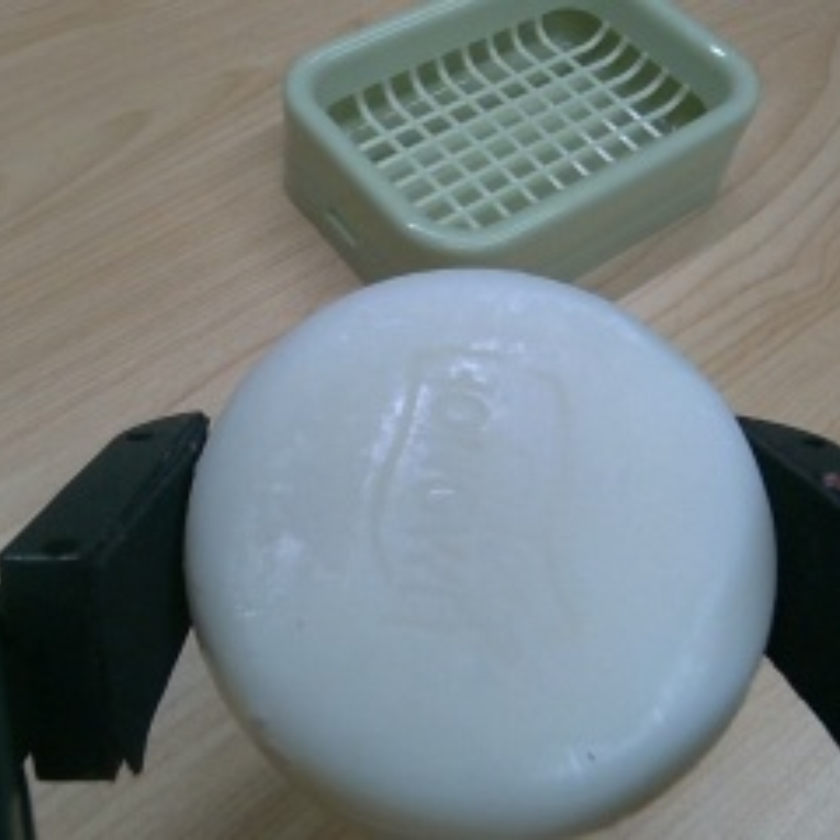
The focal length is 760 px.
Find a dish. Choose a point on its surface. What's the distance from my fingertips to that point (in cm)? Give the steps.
Where the fingertips would meet: pixel (453, 471), depth ~ 11.4 cm
Dish: pixel (523, 131), depth ~ 22.0 cm
Forward = object depth - fingertip depth = 22.0 - 11.4 = 10.6 cm
Right of the fingertips ~ 2.9 cm
Down from the fingertips ~ -9.2 cm
Straight-line distance = sqrt(forward**2 + right**2 + down**2) = sqrt(10.6**2 + 2.9**2 + (-9.2)**2) = 14.3 cm
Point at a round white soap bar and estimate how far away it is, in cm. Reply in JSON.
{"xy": [481, 540], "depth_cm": 7.3}
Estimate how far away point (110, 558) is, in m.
0.067
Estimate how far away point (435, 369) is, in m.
0.080
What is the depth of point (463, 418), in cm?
7.7
